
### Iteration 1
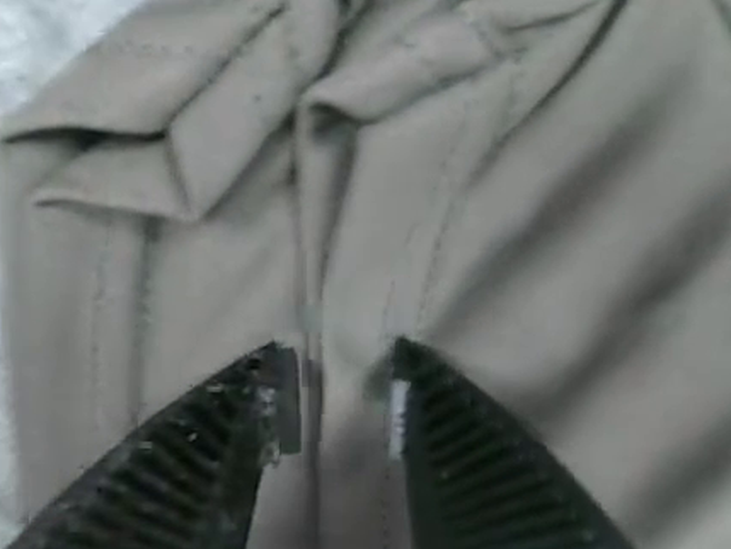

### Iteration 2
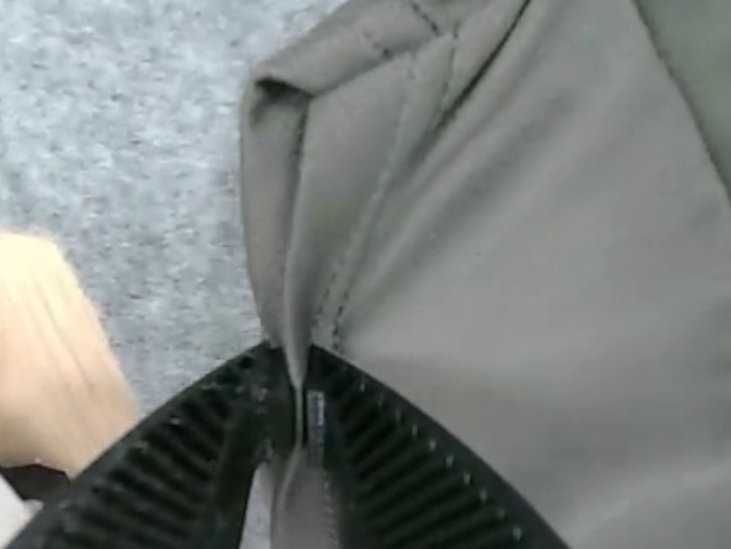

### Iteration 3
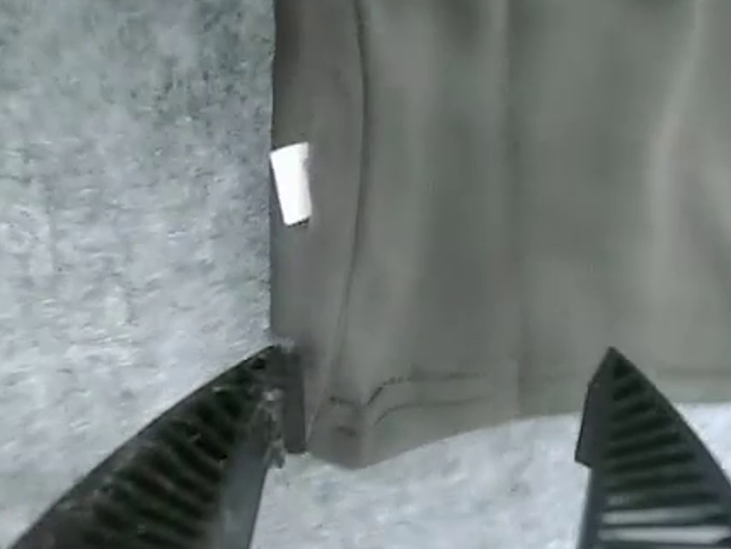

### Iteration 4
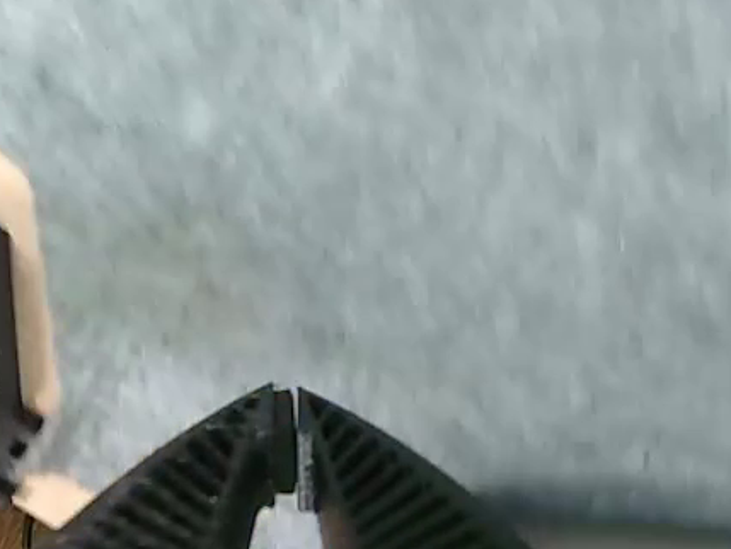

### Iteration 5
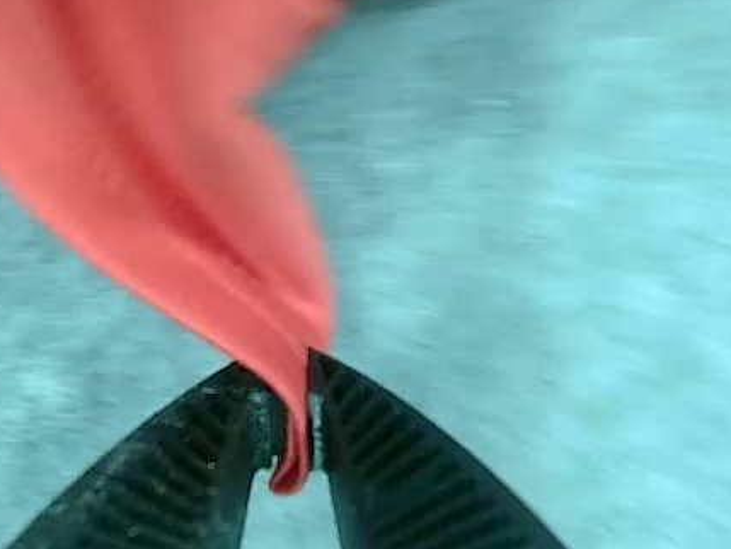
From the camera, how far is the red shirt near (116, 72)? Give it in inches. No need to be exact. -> 5
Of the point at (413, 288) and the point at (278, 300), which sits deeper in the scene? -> point at (413, 288)
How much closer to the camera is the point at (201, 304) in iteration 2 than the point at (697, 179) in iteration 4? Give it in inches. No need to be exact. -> 2
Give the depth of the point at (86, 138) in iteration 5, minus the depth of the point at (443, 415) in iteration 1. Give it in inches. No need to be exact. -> 1
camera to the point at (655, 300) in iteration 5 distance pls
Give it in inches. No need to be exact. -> 8
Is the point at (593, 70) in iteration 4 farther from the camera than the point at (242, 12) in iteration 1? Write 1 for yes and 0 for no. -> 1
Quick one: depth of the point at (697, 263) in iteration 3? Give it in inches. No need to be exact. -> 8
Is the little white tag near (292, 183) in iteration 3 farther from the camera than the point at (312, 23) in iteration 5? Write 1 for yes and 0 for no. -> 1
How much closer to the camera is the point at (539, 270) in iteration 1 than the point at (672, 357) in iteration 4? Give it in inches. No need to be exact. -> 4
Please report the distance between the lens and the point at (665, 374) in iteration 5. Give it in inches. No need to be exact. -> 8
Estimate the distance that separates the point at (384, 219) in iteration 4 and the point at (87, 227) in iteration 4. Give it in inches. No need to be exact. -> 3
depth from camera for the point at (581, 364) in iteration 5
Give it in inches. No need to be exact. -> 8
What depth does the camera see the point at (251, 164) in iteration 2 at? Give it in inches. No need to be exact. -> 5
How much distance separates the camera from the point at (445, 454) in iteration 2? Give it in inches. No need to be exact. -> 4
